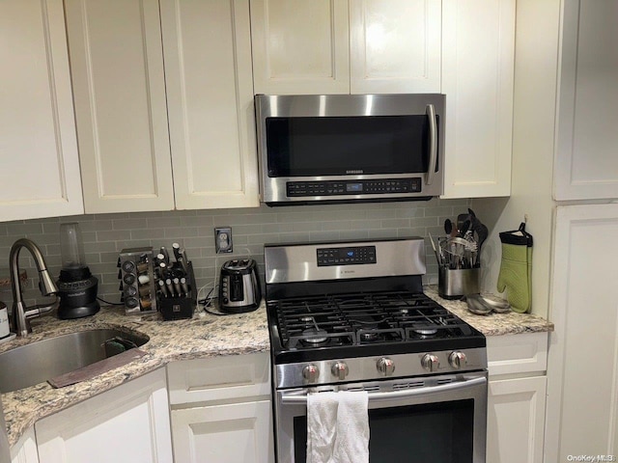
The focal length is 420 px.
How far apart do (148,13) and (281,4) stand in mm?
498

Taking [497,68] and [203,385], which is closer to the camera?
[203,385]

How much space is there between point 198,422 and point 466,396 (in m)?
0.95

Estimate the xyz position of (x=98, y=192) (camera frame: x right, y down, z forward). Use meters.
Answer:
(-0.81, -0.15, 1.61)

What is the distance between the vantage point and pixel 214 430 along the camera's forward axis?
1.48 m

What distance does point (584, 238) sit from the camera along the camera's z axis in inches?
62.5

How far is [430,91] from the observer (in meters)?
1.73

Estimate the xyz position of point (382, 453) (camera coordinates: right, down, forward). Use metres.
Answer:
(0.26, 0.79, 1.49)

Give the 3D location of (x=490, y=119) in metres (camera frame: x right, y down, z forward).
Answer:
(0.77, -0.48, 1.78)

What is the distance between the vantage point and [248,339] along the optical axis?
1492mm

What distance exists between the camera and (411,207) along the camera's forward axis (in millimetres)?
2090

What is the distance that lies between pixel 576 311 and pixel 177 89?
176 centimetres

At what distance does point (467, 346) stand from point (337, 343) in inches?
18.2

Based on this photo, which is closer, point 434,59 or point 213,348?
point 213,348

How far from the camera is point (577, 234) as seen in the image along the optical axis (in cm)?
158

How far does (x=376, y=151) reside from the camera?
1.69 m

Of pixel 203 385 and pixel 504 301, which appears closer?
pixel 203 385

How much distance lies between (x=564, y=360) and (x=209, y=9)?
1.92m

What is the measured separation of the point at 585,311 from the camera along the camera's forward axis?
64.1 inches

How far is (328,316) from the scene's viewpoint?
1699mm

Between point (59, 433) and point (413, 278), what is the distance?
1.52 metres
